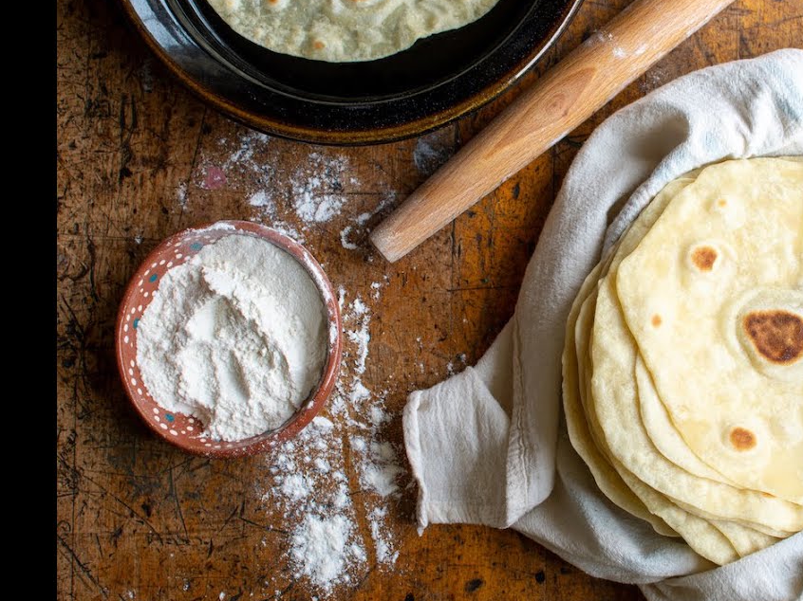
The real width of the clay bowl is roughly 11.9 centimetres.
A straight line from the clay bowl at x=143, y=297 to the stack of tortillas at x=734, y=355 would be 31.0 centimetres long.
